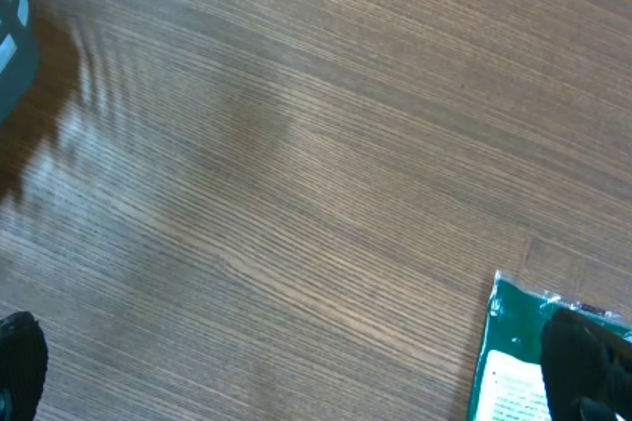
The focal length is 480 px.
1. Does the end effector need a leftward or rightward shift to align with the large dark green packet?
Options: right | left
right
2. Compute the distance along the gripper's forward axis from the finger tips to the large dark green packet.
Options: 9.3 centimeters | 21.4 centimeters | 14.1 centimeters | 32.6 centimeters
14.1 centimeters
